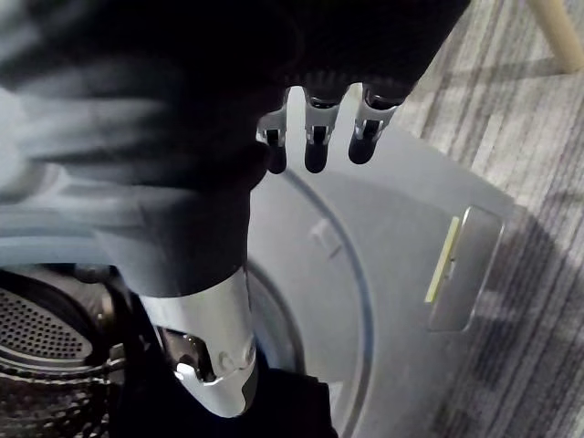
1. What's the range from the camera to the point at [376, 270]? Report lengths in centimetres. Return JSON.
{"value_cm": 26.5}
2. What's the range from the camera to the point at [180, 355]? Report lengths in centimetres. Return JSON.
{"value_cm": 8.3}
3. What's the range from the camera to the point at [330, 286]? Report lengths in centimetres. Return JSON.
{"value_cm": 23.7}
